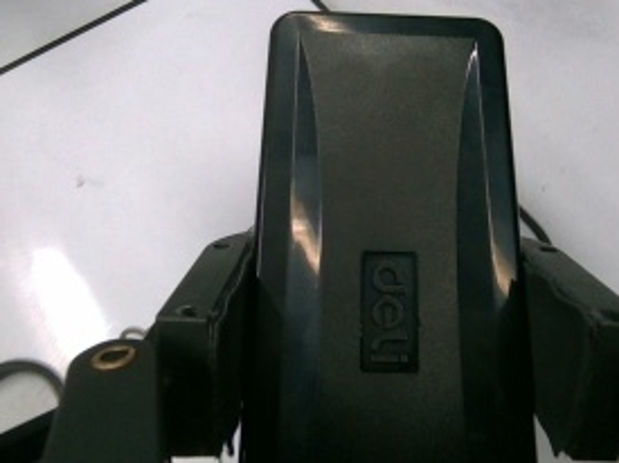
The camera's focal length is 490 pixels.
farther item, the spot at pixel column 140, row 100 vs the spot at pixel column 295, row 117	the spot at pixel column 140, row 100
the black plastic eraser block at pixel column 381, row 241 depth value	8 cm
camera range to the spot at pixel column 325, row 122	8 cm
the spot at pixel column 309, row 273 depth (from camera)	8 cm
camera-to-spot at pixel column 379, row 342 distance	7 cm
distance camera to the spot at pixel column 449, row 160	8 cm
